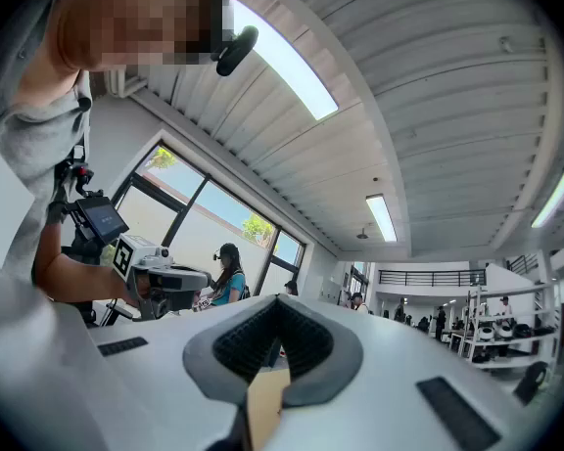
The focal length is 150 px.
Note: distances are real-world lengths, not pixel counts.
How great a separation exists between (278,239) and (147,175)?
2.557 metres

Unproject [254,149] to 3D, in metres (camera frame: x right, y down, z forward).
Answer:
(-0.373, -1.030, 1.831)

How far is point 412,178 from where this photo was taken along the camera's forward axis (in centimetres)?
140.9

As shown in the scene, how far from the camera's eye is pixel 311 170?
74.32 inches

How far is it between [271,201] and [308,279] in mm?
1824

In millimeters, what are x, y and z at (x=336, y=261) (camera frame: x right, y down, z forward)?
(1547, 1037, 4034)

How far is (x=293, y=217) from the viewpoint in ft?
9.190

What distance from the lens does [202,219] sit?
6.855ft

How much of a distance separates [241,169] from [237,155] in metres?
0.228

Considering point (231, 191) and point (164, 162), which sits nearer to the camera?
point (164, 162)

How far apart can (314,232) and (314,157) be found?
6.125 ft

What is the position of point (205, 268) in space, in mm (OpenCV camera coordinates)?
(-1170, 666, 2063)

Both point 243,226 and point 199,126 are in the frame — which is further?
point 243,226

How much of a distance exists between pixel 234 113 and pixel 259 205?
57.82 inches

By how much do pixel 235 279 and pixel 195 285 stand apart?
1.320m

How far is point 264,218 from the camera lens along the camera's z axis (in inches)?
112.40

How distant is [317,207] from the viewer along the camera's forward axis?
2.617 metres

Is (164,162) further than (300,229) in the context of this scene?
No

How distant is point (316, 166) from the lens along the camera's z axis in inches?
70.77

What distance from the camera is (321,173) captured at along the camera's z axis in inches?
73.87

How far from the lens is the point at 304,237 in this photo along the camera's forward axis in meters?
3.218
